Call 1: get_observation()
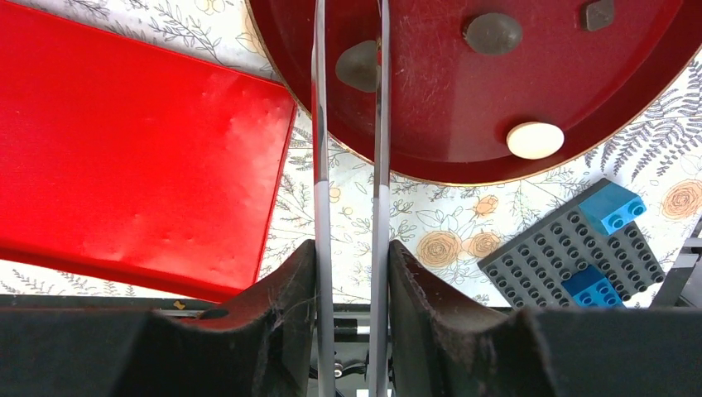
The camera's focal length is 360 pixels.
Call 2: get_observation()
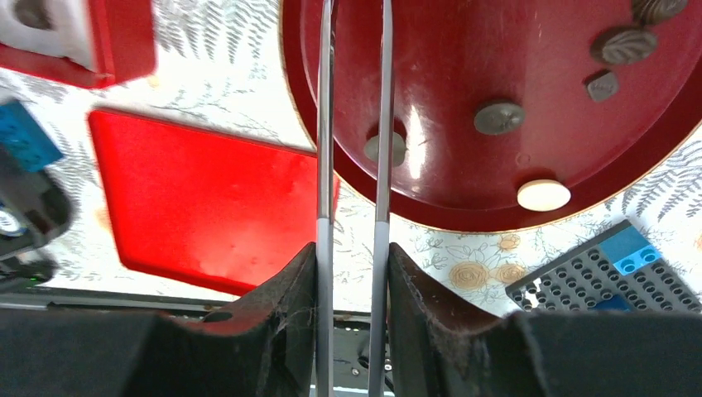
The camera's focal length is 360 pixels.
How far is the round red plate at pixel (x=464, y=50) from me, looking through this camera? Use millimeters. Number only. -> 263
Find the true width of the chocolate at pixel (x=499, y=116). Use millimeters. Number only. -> 24
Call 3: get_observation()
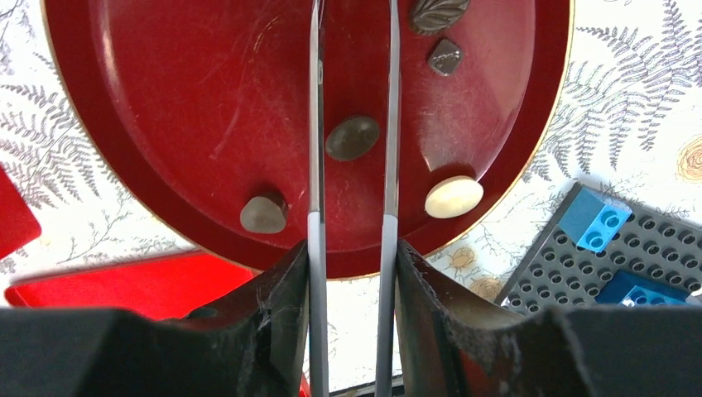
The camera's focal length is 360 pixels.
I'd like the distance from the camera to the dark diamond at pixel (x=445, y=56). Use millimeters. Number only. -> 214
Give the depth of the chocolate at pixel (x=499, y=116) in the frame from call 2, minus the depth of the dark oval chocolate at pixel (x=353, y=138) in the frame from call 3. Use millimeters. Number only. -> 36
